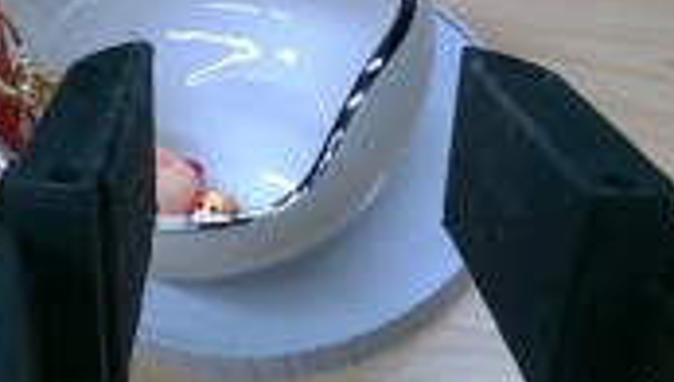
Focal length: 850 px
Is it the case that the spot at (485, 126) lies farther from the camera than the spot at (5, 76)? no
Is it the case that the spot at (286, 235) lies farther from the camera than the spot at (605, 142)? yes
Depth of the spot at (660, 344) from the viewer? 8.2 centimetres, roughly.
Report the depth value at the spot at (87, 337). Its depth is about 7.9 centimetres.
How far is the spot at (605, 228) from where the picture was taken? About 8.0 centimetres.
